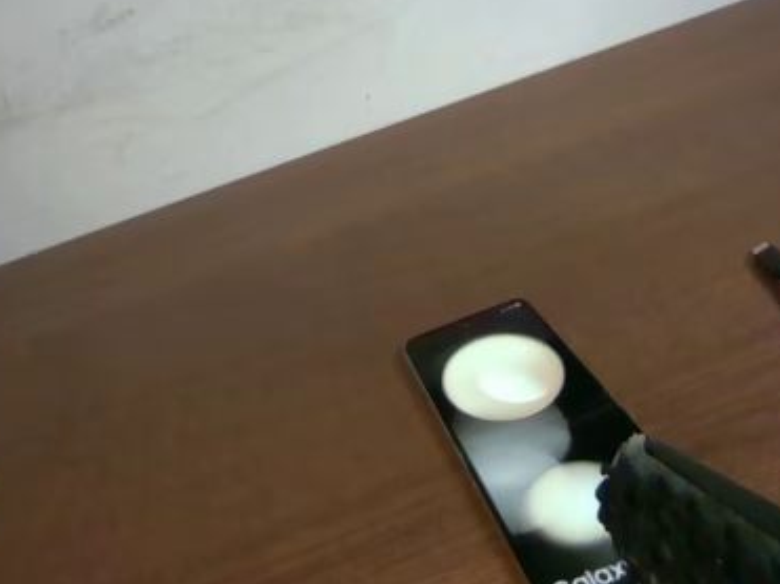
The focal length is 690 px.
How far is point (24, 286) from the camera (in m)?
0.573
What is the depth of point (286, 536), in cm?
29.1
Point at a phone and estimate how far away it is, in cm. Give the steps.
Location: (539, 425)
Edge pixels: (483, 494), (626, 415)
Size in pixels = √((626 - 483)² + (494 - 415)²) = 163 px
Physical size ≈ 7.1 cm
Distance from the camera = focal length × physical size / size in pixels = 690 × 7.1 / 163 = 30.1 cm
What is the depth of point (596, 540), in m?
0.247
